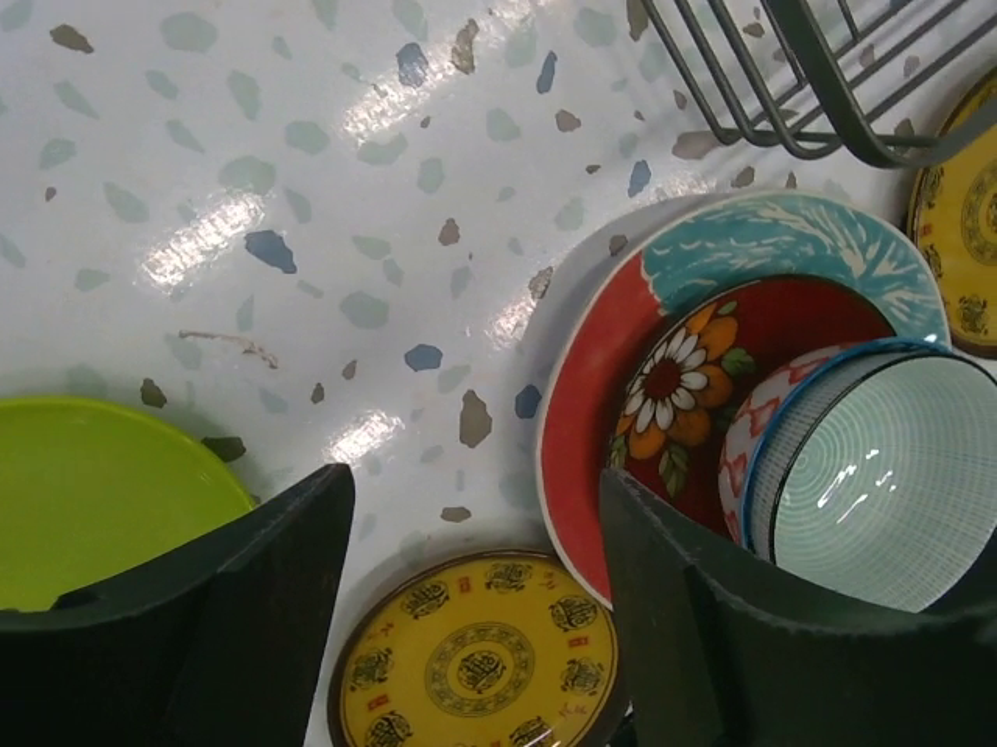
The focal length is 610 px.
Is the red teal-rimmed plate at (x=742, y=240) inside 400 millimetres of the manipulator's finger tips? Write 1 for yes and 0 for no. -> 1
